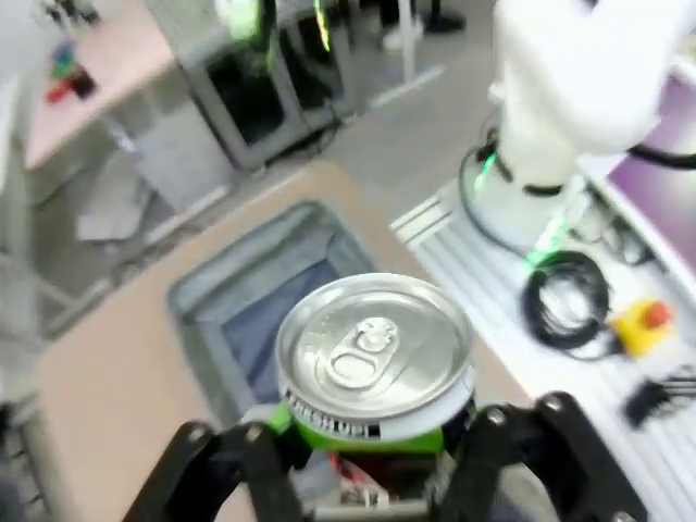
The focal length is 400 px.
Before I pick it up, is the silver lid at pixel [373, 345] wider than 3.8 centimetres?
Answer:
yes
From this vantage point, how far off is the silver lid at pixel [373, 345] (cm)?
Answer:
11.2
